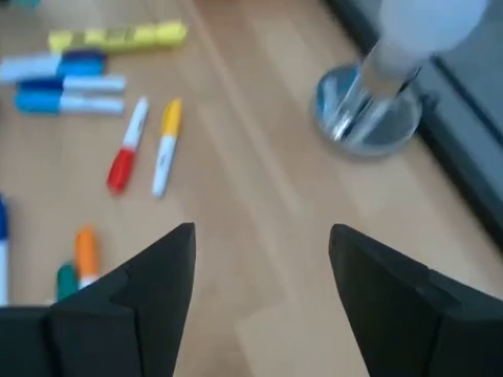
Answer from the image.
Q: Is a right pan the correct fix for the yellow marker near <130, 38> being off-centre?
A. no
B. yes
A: A. no
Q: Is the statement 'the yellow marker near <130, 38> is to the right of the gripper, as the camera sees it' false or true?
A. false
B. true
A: A. false
